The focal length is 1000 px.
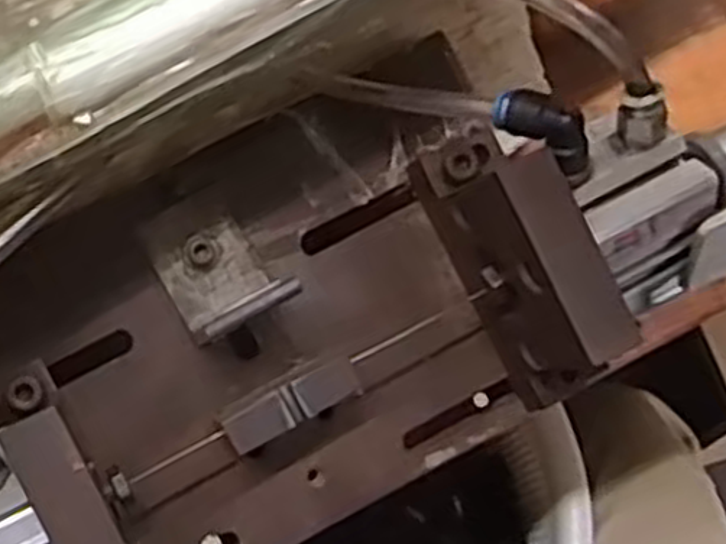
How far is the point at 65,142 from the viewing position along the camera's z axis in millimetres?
287

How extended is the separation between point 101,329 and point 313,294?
0.081 metres

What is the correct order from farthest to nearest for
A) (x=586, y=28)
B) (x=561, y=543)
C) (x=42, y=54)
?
1. (x=561, y=543)
2. (x=586, y=28)
3. (x=42, y=54)

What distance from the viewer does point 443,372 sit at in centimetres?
39.0

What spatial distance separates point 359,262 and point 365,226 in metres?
0.014

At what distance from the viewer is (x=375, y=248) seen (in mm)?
390

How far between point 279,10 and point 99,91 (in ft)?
0.194

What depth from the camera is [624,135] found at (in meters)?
0.360

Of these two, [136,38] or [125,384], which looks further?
[125,384]

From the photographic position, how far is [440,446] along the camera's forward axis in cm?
38.8

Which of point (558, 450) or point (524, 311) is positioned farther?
point (558, 450)

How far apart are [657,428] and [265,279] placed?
1.284 feet

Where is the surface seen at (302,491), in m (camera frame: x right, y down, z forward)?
(-0.023, 0.082, 0.373)

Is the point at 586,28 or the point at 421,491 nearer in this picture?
the point at 586,28

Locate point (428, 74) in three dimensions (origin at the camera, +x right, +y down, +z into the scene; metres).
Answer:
(0.024, -0.075, 0.403)

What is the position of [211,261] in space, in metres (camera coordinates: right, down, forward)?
(-0.055, -0.004, 0.365)

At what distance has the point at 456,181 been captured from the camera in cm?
37.6

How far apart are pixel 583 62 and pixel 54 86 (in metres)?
0.408

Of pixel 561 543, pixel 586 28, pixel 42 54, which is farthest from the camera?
pixel 561 543

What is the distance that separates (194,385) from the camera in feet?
1.190

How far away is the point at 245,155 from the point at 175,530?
0.142 m

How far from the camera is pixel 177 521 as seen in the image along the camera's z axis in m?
0.356

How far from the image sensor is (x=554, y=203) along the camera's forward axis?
332 mm
